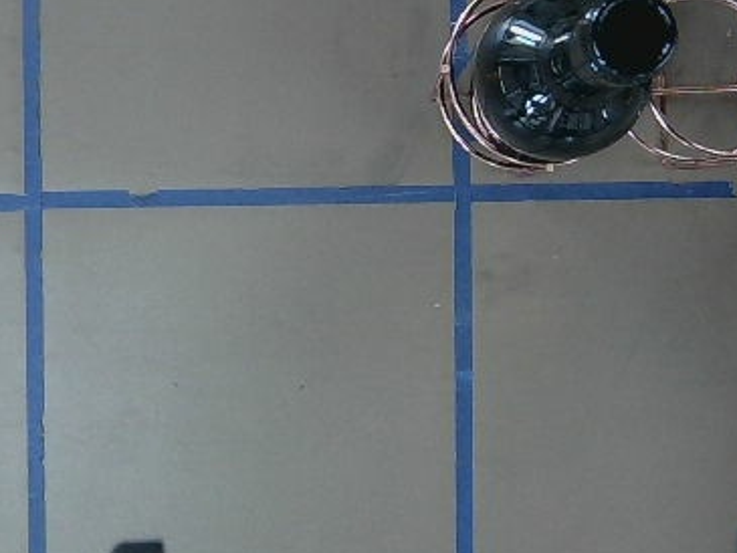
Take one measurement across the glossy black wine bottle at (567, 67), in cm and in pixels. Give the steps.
Physical size ≈ 6.9 cm
Edge pixels: (490, 25), (641, 107)
Apparent size = √((641 − 490)² + (107 − 25)²) = 172 px
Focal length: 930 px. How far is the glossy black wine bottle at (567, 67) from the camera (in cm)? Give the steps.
Depth = focal length × physical size / apparent size = 930 × 6.9 / 172 = 37.3 cm
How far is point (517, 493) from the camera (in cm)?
53.3
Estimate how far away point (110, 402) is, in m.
0.534
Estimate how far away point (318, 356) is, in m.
0.533
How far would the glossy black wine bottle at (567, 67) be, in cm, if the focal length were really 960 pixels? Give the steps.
Depth = focal length × physical size / apparent size = 960 × 6.9 / 172 = 38.5 cm
